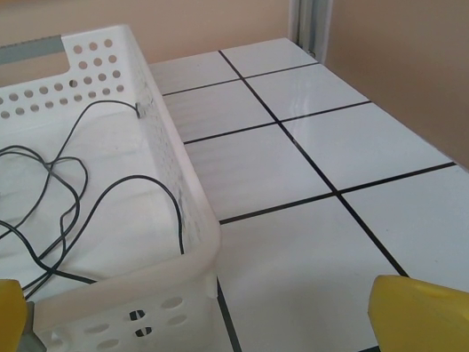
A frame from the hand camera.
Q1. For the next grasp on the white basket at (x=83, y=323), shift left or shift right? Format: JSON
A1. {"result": "left"}

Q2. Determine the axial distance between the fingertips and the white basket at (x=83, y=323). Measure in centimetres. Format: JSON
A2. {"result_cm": 1.1}

